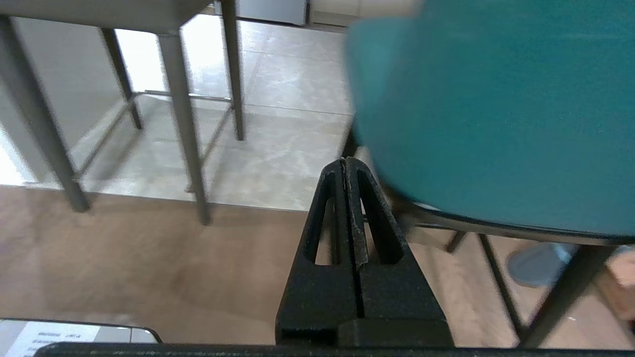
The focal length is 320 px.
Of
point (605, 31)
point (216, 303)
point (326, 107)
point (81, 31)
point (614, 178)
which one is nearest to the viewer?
point (605, 31)

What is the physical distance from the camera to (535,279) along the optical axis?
35.23 inches

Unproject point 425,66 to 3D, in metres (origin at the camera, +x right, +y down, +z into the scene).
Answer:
(0.075, -0.081, 0.232)

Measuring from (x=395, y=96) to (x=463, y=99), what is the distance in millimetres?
62

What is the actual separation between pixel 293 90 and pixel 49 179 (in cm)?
104.5

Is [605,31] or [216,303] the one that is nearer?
[605,31]

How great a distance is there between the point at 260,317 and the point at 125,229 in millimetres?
464

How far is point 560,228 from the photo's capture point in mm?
307

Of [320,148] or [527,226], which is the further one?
[320,148]

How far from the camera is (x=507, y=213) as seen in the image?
0.294 metres

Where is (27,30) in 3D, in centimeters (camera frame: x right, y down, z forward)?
(-83.1, -41.4, 88.1)

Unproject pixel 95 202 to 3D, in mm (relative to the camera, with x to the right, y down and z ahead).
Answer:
(-679, 71, 939)

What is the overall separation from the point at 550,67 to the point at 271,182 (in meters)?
0.965

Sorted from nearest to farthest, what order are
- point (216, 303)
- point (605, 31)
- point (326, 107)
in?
point (605, 31), point (216, 303), point (326, 107)

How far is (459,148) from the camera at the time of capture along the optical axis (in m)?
0.252

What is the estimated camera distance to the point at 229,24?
93.0 centimetres

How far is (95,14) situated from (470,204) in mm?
669

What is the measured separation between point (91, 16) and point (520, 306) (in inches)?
46.70

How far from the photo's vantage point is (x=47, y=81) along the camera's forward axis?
96.4 centimetres

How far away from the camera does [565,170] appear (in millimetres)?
244

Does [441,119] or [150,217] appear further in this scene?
[150,217]

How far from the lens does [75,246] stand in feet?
2.714

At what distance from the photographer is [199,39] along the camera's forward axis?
1954 millimetres
